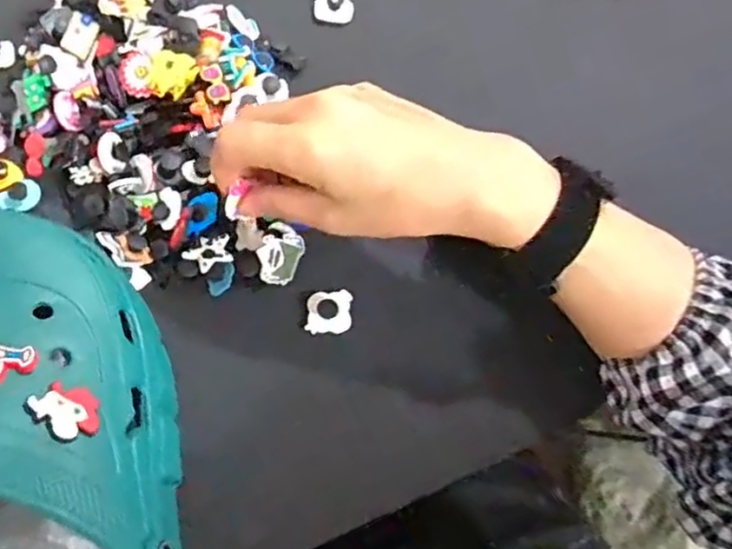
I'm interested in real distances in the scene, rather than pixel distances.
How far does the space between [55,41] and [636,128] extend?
0.777 metres

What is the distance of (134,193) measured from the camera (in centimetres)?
36.3

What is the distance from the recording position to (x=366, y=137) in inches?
11.38

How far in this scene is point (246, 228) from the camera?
36.9 centimetres

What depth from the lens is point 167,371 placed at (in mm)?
308

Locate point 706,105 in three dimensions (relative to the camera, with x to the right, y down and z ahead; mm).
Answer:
(382, -196, 841)

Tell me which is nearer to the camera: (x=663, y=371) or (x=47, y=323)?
(x=47, y=323)

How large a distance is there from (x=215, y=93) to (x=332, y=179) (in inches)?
4.84

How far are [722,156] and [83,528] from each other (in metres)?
0.857

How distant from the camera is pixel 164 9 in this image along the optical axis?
414mm

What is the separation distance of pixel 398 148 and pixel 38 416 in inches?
7.35

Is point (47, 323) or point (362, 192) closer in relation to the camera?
point (47, 323)

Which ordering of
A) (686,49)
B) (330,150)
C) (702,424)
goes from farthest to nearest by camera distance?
(686,49) > (702,424) > (330,150)

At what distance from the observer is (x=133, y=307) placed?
291 mm

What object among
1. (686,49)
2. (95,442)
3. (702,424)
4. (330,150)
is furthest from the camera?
(686,49)

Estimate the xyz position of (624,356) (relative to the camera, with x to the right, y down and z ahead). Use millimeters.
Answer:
(123, 41, 346)

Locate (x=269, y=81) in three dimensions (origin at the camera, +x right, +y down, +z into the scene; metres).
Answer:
(-0.062, -0.119, 0.393)

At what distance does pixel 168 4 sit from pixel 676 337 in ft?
1.169

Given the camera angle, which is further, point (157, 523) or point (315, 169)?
point (315, 169)

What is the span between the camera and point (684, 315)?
33.3cm

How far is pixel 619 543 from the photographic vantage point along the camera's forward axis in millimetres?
751

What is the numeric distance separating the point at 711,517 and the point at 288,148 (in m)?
0.271

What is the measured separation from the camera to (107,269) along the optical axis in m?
0.287
